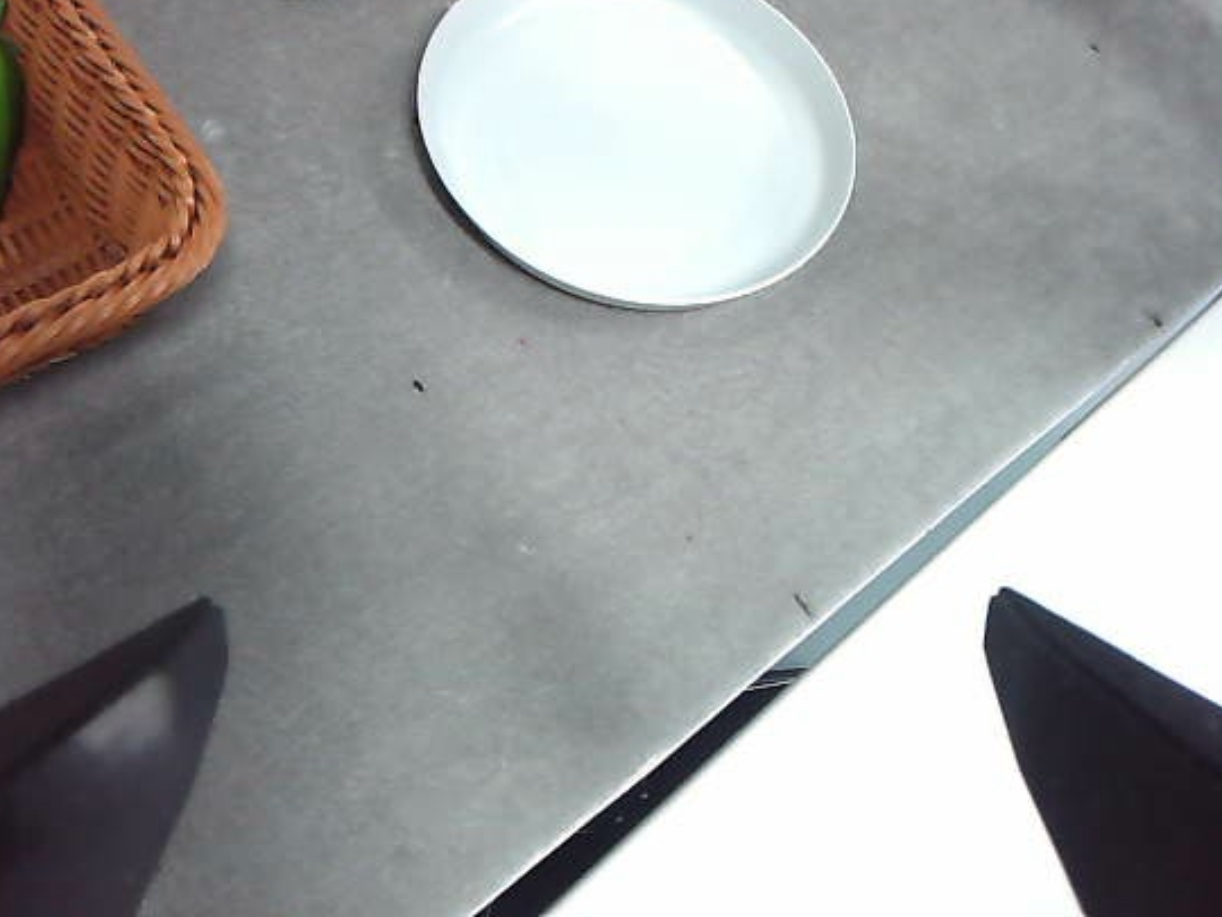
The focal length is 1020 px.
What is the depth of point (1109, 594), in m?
0.39
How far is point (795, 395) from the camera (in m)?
0.40
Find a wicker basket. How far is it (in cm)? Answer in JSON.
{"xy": [112, 220], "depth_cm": 36.0}
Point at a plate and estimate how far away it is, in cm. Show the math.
Position in the image: (634, 125)
Endpoints: (419, 75), (851, 183)
Size in pixels = √((851 − 419)² + (183 − 75)²) = 445 px
Physical size ≈ 18.6 cm
Distance from the camera = focal length × physical size ÷ size in pixels = 1020 × 18.6 ÷ 445 = 42.6 cm
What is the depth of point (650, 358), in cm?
39.7
